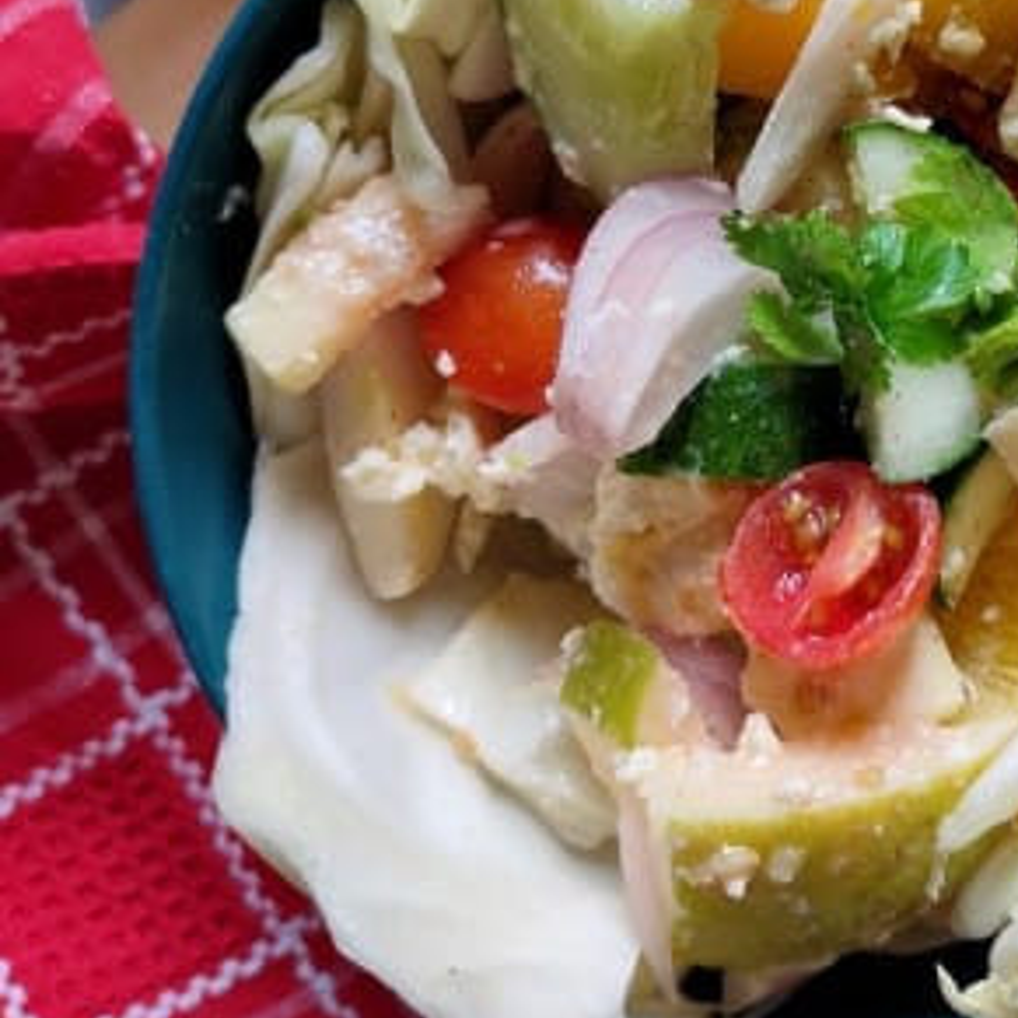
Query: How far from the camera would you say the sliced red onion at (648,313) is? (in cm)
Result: 43.9 centimeters
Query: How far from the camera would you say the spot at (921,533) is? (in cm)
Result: 43.8 centimeters
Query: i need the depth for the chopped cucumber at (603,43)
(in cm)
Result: 43.7 centimeters
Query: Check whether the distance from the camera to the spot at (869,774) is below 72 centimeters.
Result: yes
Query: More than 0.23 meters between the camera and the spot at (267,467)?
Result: yes
